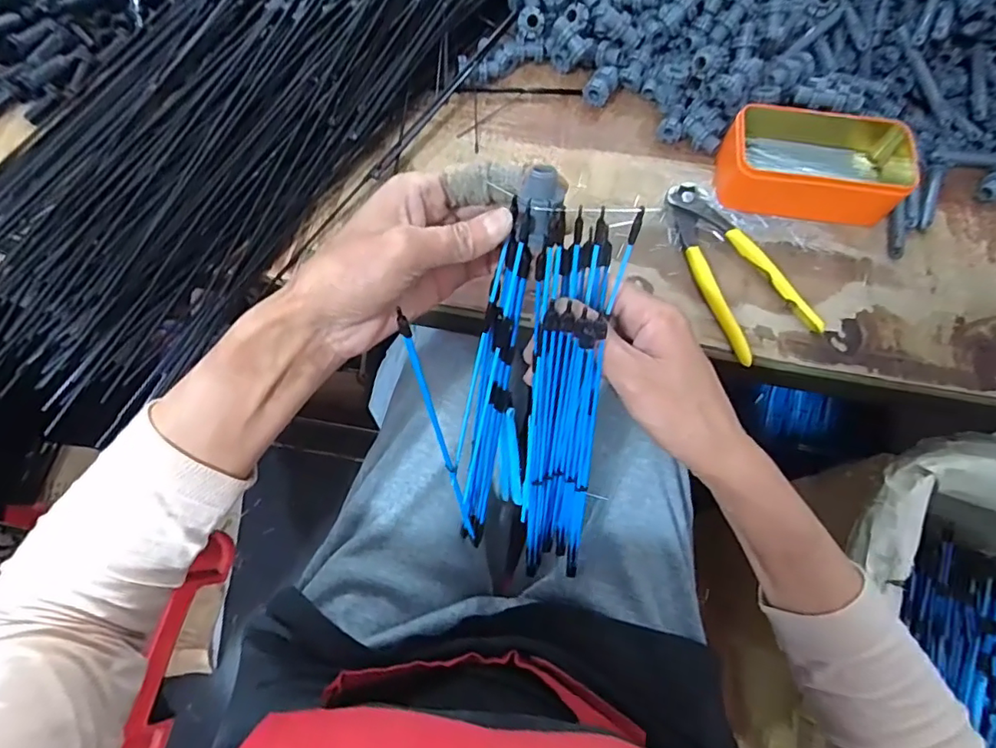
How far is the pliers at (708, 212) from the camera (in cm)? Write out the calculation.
Edges: (665, 203), (753, 359)
Real size across the view ≈ 14.7 cm
Size in pixels = sqrt((753 - 665)^2 + (359 - 203)^2) = 179 px
Focal length ≈ 540 px
Distance from the camera = focal length * real size / size in pixels = 540 * 14.7 / 179 = 44.3 cm
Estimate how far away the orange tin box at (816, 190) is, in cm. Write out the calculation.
Edges: (716, 154), (919, 177)
Real size across the view ≈ 17.8 cm
Size in pixels = sqrt((919 - 716)^2 + (177 - 154)^2) = 204 px
Distance from the camera = focal length * real size / size in pixels = 540 * 17.8 / 204 = 47.1 cm
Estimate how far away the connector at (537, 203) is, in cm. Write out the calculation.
Edges: (557, 173), (528, 243)
Real size across the view ≈ 4.0 cm
Size in pixels = sqrt((557 - 528)^2 + (243 - 173)^2) = 76 px
Distance from the camera = focal length * real size / size in pixels = 540 * 4.0 / 76 = 28.4 cm
